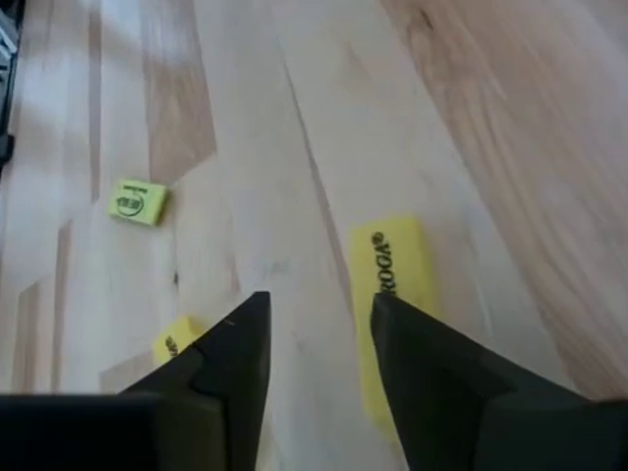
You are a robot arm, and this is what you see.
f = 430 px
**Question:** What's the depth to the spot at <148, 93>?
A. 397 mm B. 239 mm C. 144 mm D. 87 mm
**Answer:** B

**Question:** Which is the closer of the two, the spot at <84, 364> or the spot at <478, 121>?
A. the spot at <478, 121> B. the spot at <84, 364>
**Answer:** A

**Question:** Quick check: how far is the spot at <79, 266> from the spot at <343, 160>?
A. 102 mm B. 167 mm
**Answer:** B

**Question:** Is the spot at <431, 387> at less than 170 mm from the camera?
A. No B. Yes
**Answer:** B

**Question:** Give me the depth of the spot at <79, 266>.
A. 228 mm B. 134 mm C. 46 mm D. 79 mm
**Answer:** A

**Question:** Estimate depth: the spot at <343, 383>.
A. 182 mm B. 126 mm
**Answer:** B

